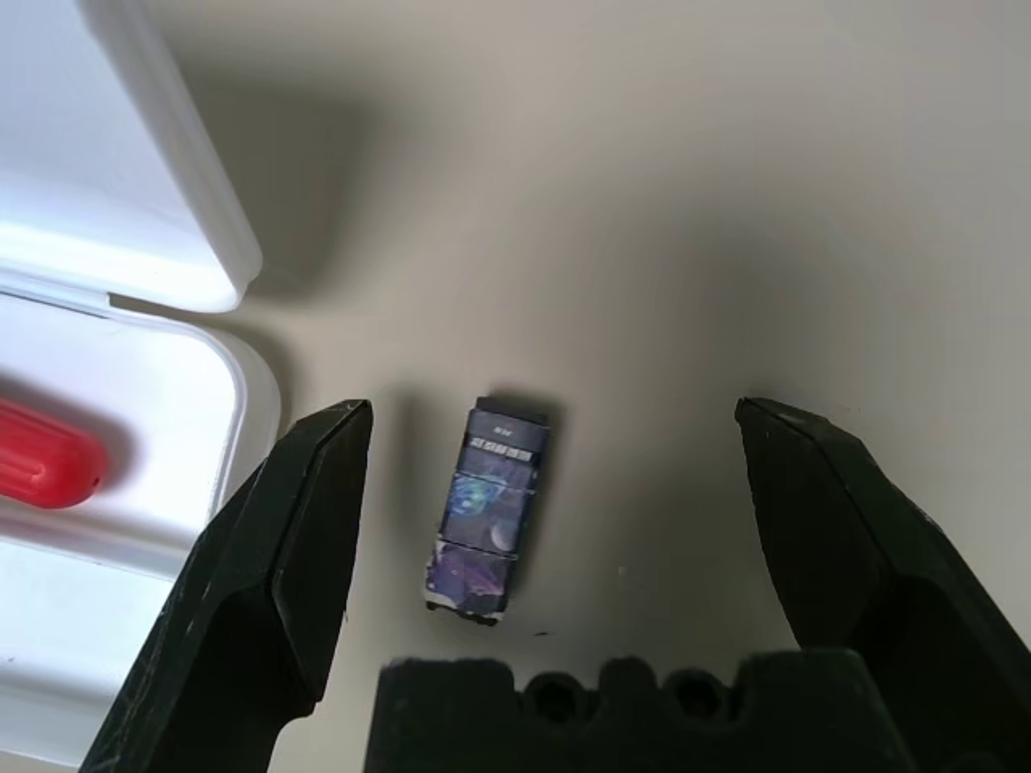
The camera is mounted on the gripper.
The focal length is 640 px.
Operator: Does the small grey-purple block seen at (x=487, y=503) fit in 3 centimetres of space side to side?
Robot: Yes
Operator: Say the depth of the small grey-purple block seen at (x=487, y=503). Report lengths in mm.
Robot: 122 millimetres
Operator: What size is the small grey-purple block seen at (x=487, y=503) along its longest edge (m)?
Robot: 0.040 metres
